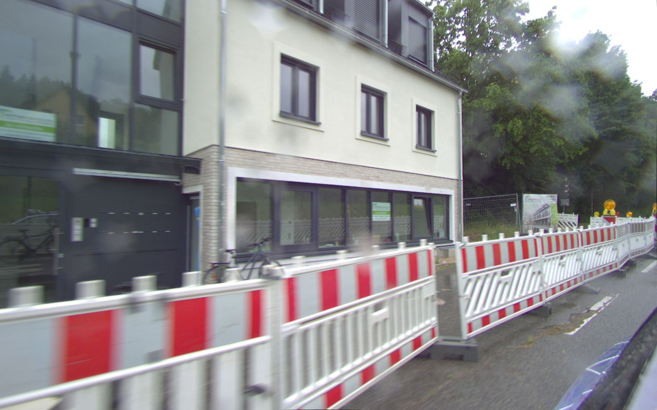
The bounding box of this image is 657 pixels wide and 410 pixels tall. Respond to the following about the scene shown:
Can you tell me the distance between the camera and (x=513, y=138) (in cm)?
1703

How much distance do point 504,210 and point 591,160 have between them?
894 centimetres

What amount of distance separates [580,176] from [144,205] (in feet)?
82.4

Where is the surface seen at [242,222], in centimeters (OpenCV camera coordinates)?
(-250, 64, 1036)

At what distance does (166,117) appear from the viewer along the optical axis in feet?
29.2

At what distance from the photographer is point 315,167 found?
25.6 feet

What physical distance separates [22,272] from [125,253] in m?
4.54

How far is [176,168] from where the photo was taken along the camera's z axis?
7.42 metres

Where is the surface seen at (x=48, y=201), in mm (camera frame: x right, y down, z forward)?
(-4873, -1, 6013)

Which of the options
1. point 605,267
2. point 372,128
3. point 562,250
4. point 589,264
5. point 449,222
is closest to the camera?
point 562,250

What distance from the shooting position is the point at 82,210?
249 inches

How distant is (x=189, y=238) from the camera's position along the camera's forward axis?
7565mm

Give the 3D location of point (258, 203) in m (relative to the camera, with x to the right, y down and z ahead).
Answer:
(-1.81, 0.07, 9.44)

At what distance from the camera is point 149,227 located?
7.06 meters

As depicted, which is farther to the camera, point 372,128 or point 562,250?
point 372,128

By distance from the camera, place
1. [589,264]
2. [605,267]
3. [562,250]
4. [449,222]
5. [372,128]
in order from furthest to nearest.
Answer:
[449,222]
[372,128]
[605,267]
[589,264]
[562,250]

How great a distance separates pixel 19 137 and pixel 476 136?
21.1m

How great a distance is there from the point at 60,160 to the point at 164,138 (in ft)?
6.17

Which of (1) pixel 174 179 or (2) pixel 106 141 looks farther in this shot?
(1) pixel 174 179

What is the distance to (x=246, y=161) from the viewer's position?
666 cm

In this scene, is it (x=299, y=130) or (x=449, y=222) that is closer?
(x=299, y=130)

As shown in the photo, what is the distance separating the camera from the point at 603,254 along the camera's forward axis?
6802 millimetres

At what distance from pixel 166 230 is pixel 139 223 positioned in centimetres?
54
